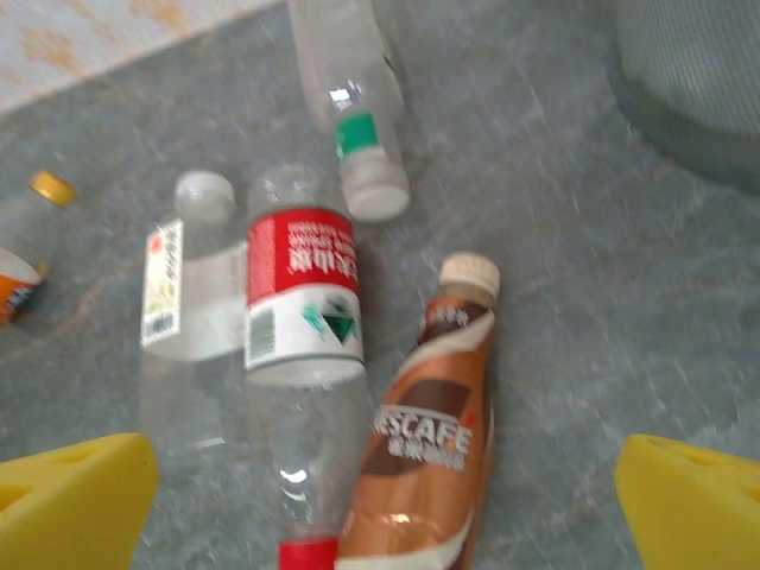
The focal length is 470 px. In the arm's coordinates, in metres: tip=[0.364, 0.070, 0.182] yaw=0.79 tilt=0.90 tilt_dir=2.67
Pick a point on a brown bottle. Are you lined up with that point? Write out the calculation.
Brown bottle: pixel (412, 519)
Going straight down, the gripper lands at: (493, 464)
Offset right in the image ~ -0.030 m
Offset up in the image ~ -0.021 m
Image right, in the arm's axes = (cos(yaw), sin(yaw)) = (cos(0.79), sin(0.79)) = (0.704, 0.710)
Image up, in the arm's axes = (-sin(yaw), cos(yaw)) = (-0.710, 0.704)
Move = offset right * image right + offset up * image up = -0.030 * (0.704, 0.710) + (-0.021) * (-0.710, 0.704) = (-0.006, -0.036) m
New position = tip + move = (0.364, 0.070) + (-0.006, -0.036) = (0.358, 0.034) m
Distance to move = sqrt((-0.006)**2 + (-0.036)**2) = 0.036 m
Lined up (within 0.02 m)? 0.036 >= 0.02, so no
